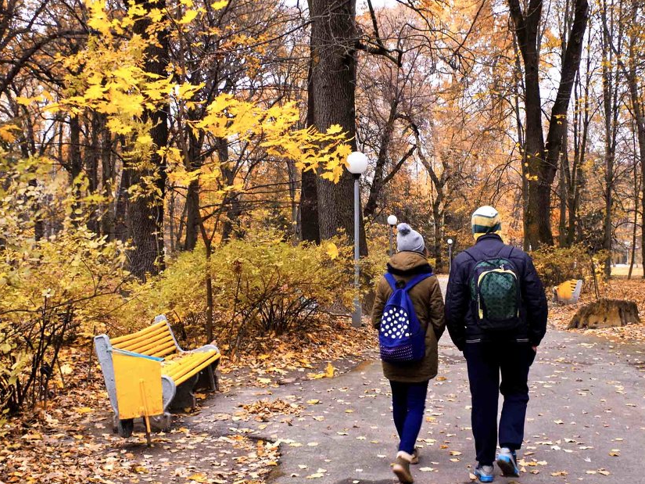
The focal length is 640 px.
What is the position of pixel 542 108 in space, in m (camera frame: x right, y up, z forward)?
(7.37, 4.48, 20.98)

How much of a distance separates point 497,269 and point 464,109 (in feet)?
43.6

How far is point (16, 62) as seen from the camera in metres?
14.4

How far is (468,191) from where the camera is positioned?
35.0 meters

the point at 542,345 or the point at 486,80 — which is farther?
the point at 486,80

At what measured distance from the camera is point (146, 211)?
38.5 ft

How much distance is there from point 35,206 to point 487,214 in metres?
4.54

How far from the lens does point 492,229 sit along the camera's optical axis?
174 inches

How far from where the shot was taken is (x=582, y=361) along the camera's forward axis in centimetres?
921

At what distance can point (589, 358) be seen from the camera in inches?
373

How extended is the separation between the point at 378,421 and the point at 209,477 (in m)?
1.94

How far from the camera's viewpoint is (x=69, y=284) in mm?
5770

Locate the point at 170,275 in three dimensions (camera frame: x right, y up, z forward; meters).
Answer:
(-1.92, -0.43, 8.30)

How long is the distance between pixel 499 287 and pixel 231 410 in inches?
126

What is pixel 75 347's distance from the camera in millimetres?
8158

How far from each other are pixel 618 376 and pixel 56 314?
6.64 meters

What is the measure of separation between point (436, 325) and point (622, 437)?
2285 mm

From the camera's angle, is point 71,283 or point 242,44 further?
point 242,44

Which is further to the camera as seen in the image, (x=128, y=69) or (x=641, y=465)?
(x=128, y=69)

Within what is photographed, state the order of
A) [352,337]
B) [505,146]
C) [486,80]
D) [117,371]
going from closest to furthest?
1. [117,371]
2. [352,337]
3. [486,80]
4. [505,146]

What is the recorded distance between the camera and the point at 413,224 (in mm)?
37527

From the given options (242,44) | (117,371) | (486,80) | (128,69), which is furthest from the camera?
(486,80)

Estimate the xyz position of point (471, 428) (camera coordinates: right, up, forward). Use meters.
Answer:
(1.35, -1.70, 5.71)
